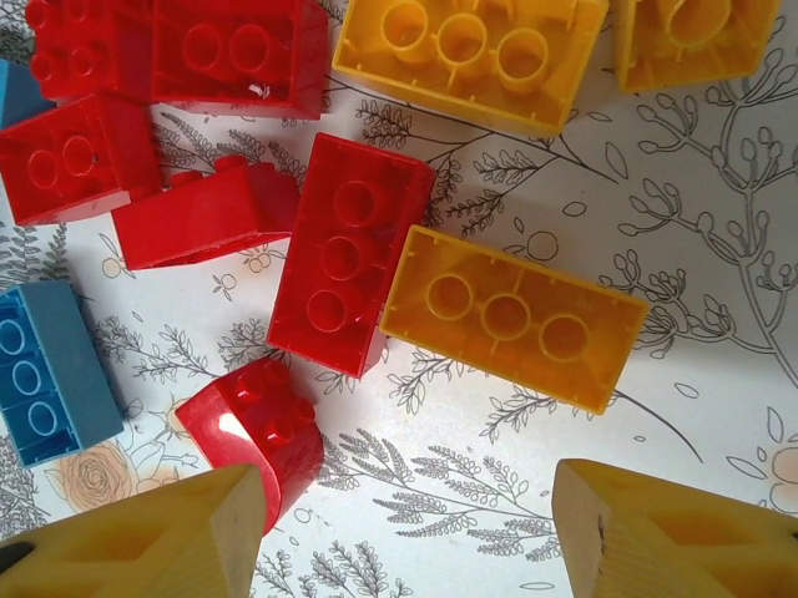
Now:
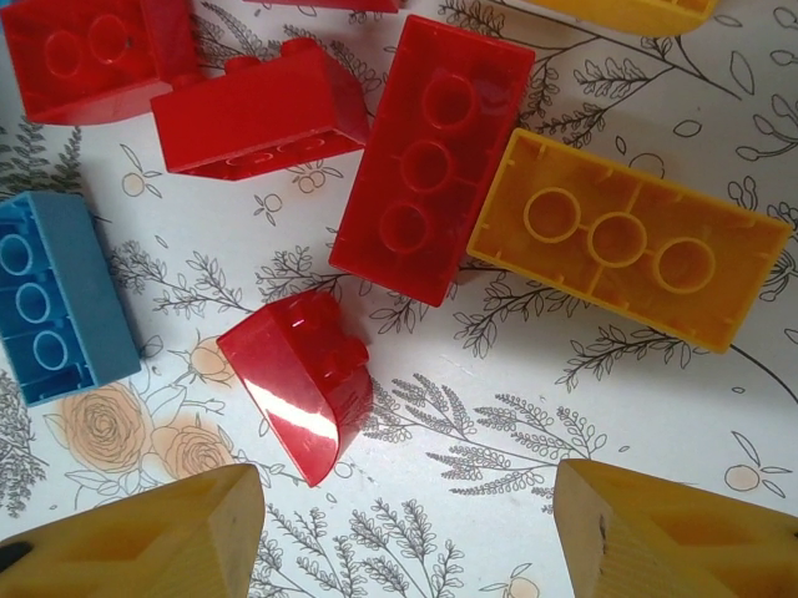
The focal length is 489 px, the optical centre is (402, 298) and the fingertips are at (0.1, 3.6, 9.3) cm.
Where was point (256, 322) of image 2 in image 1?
[206, 395]
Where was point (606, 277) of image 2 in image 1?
[501, 348]
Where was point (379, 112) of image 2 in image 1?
[299, 214]
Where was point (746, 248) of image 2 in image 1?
[613, 322]
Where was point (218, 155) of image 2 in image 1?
[170, 255]
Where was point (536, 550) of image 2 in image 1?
[475, 587]
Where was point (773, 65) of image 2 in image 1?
[641, 153]
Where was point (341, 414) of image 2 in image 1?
[286, 470]
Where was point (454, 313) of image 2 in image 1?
[387, 374]
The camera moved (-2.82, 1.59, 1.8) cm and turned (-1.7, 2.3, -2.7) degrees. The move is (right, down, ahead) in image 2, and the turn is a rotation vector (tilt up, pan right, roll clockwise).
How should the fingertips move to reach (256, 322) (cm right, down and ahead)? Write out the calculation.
Same point in image 1: (206, 395)
Lens distortion: small
Without the rotation = (206, 395) rotated by (1.7, -2.3, 2.7) degrees = (180, 372)
Shift in x = 180 - 256 = -76 px
Pixels from centre = 180 - 402 = -222 px
Depth = (focal length * move right - pixels from centre * move ahead) / shift = (489 * (-2.82) - (-222) * 1.8) / (-76) = (-1378.98 - (-399.6)) / (-76) = -979.38 / (-76) = 12.9 cm
Right of the camera = (x - centre x) * depth / focal length = (256 - 402) * 12.9 / 489 = -3.9 cm
Down from the camera = (y - centre y) * depth / focal length = (322 - 298) * 12.9 / 489 = 0.6 cm
From the fingertips = (right, down, depth) - fingertips = (-3.9, 0.6, 12.9) - (0.1, 3.6, 9.3) = (-4.0, -3.0, 3.6) cm
Between the fingers? no
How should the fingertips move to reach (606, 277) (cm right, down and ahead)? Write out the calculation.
Same point in image 1: (501, 348)
Lens distortion: small
Without the rotation = (501, 348) rotated by (1.7, -2.3, 2.7) degrees = (478, 337)
Shift in x = 478 - 606 = -128 px
Pixels from centre = 478 - 402 = 76 px
Depth = (focal length * move right - pixels from centre * move ahead) / shift = (489 * (-2.82) - 76 * 1.8) / (-128) = (-1378.98 - 136.8) / (-128) = -1515.78 / (-128) = 11.8 cm
Right of the camera = (x - centre x) * depth / focal length = (606 - 402) * 11.8 / 489 = 4.9 cm
Down from the camera = (y - centre y) * depth / focal length = (277 - 298) * 11.8 / 489 = -0.5 cm
From the fingertips = (right, down, depth) - fingertips = (4.9, -0.5, 11.8) - (0.1, 3.6, 9.3) = (4.8, -4.1, 2.5) cm
Between the fingers? no
